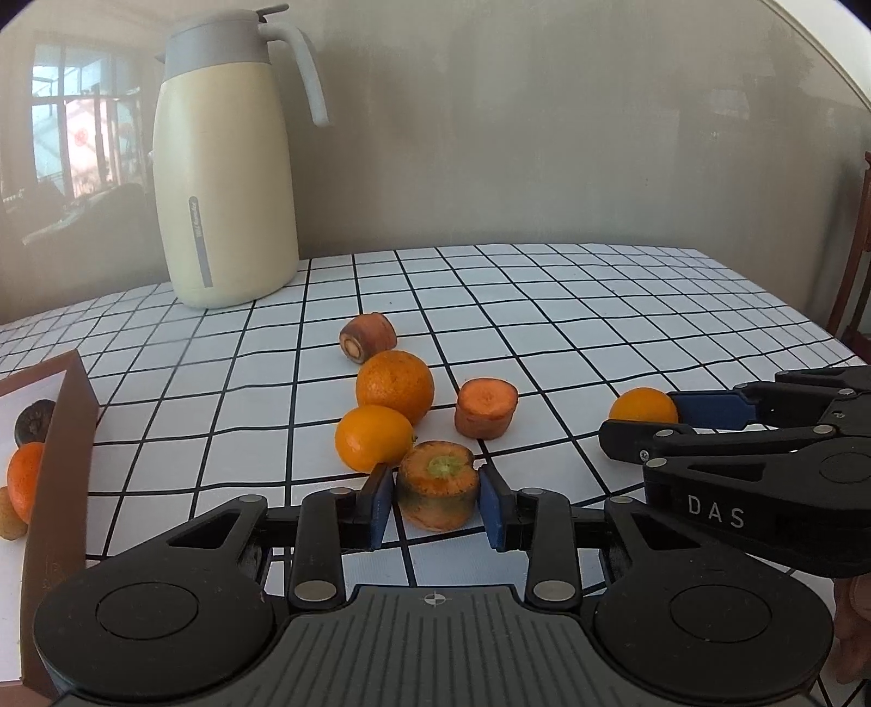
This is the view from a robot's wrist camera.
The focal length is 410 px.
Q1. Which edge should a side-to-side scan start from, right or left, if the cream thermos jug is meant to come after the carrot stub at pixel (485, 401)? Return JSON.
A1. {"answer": "right"}

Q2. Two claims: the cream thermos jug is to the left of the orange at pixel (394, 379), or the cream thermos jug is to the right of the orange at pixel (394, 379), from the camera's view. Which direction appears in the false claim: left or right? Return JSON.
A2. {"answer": "right"}

